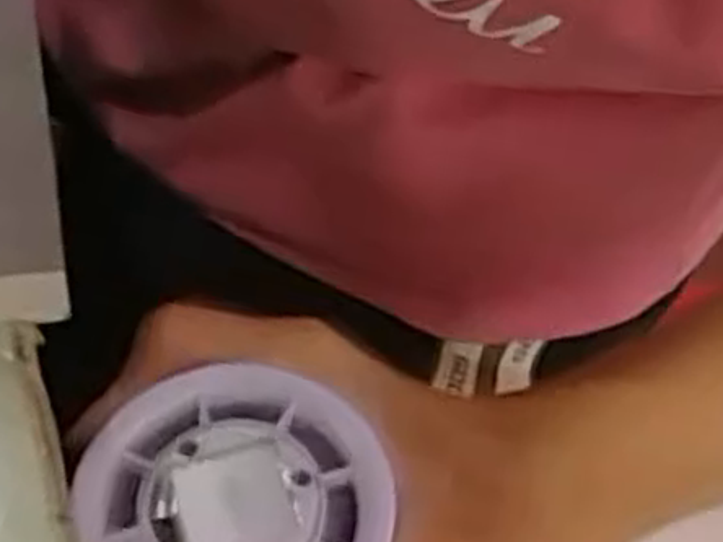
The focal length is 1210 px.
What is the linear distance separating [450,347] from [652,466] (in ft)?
0.455

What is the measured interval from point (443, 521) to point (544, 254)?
203 millimetres

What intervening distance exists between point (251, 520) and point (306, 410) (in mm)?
25

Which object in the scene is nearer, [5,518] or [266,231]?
[5,518]

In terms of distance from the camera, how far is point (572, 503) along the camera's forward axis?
0.279 meters

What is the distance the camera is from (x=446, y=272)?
0.405m

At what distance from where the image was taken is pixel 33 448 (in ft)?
0.711

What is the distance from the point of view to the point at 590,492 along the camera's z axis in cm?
28.1

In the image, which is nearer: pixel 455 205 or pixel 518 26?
pixel 518 26

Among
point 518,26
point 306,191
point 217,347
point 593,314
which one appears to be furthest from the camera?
point 593,314

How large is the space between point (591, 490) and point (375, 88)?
155 millimetres

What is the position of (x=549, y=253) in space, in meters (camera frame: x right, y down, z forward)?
(0.064, -0.006, 0.414)

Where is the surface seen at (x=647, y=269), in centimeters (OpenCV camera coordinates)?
(10.3, -0.1, 43.5)

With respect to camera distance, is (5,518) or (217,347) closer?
(5,518)

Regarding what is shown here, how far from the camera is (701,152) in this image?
418 mm

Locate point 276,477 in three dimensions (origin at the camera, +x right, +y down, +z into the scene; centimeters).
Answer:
(-1.6, 3.8, 22.3)

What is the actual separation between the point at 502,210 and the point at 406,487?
0.639ft

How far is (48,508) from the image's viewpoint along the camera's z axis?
0.686 ft

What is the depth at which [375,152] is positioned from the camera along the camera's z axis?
389 millimetres

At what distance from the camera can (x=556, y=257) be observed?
415 millimetres

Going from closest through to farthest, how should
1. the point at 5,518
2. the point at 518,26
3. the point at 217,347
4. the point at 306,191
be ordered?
1. the point at 5,518
2. the point at 217,347
3. the point at 518,26
4. the point at 306,191

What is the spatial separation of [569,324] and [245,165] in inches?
5.11

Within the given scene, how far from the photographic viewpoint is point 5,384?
0.223 m
